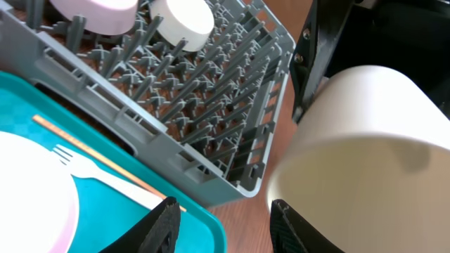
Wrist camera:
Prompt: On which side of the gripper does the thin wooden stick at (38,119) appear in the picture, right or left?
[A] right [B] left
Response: B

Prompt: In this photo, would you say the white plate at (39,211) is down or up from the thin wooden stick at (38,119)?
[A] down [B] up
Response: A

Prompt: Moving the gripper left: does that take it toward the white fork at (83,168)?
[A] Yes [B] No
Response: A

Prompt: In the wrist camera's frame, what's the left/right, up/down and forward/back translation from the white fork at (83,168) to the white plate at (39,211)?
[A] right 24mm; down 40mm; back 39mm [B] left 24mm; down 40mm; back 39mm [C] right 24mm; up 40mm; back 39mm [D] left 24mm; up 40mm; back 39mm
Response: B

